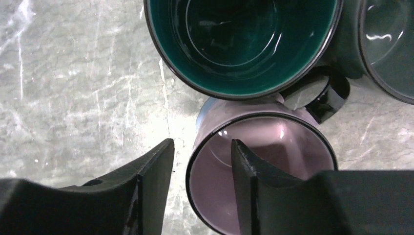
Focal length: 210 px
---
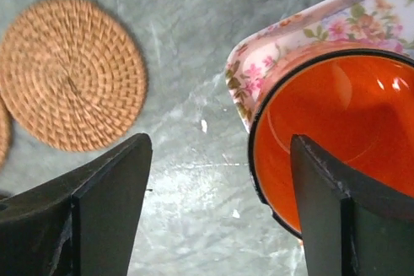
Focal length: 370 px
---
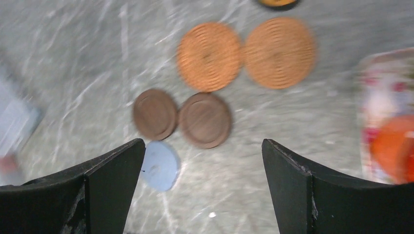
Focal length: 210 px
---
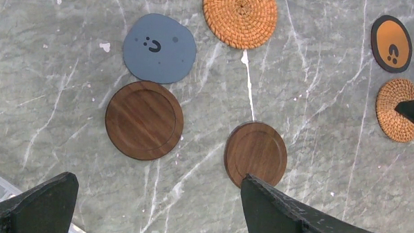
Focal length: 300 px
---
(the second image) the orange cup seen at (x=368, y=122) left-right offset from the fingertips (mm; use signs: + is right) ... 83
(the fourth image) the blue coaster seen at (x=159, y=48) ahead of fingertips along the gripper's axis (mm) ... 229
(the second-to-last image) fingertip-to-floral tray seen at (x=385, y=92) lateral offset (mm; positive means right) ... 226
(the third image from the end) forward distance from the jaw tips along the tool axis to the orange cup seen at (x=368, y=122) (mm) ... 43
